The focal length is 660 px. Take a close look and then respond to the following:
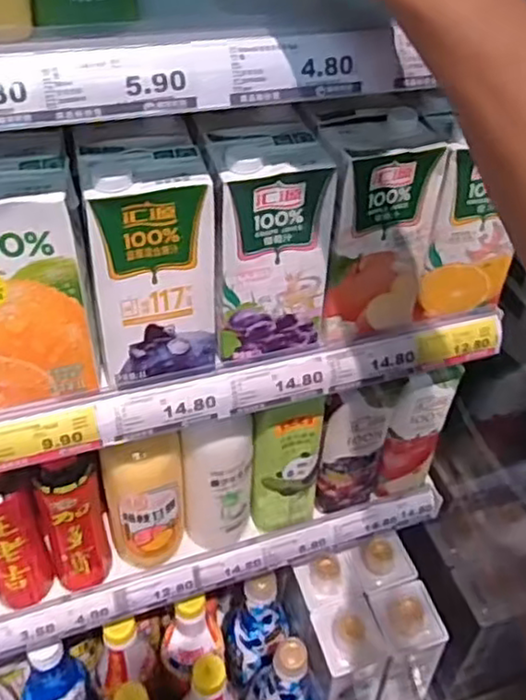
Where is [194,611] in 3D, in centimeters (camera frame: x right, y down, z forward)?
(-8.7, 32.0, 90.6)

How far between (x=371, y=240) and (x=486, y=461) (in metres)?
0.397

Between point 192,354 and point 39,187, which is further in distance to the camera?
point 192,354

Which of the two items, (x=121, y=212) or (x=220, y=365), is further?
(x=220, y=365)

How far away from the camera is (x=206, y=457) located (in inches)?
28.20

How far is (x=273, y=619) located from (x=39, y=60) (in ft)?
2.681

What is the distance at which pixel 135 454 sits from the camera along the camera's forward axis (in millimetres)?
685

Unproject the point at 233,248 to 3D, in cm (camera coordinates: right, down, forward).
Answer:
(-2.3, -8.1, 50.6)

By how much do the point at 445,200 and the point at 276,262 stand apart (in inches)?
6.03

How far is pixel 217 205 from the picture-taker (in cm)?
47.4

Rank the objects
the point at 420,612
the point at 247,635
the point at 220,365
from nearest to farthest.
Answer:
the point at 220,365
the point at 420,612
the point at 247,635

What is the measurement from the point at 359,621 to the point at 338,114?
64.1cm

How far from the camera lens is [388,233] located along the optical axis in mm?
549

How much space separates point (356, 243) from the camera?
543 mm

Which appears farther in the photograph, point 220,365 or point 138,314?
point 220,365

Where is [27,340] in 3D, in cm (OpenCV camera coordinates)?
(-18.1, -1.1, 51.3)

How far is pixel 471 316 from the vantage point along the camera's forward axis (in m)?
0.640

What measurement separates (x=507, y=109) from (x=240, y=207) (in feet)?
0.741

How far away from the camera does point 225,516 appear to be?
0.772 m

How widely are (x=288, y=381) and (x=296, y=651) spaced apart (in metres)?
0.419

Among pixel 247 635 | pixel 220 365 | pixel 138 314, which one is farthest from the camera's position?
pixel 247 635

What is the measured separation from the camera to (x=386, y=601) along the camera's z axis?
0.926m

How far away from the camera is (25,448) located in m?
0.558
